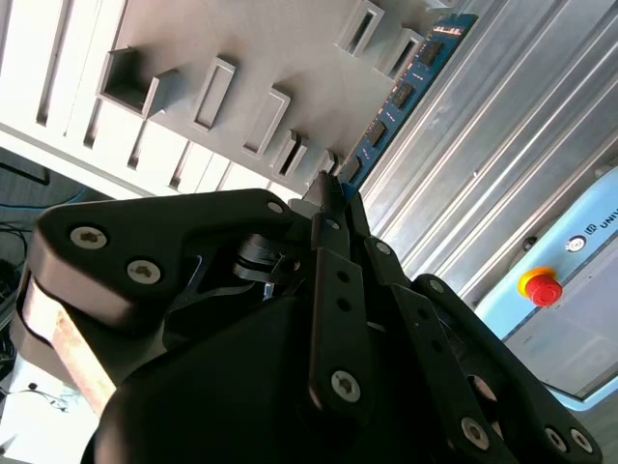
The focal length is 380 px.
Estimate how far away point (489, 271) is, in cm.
40.0
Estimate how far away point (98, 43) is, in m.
0.292
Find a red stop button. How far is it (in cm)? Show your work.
Location: (544, 290)
Edge pixels: (531, 278), (555, 302)
Span in pixels = √((555 − 531)² + (302 − 278)²) = 34 px
True span ≈ 2.9 cm
Depth = focal length × true span ÷ span in pixels = 380 × 2.9 ÷ 34 = 32.4 cm
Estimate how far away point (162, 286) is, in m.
0.074
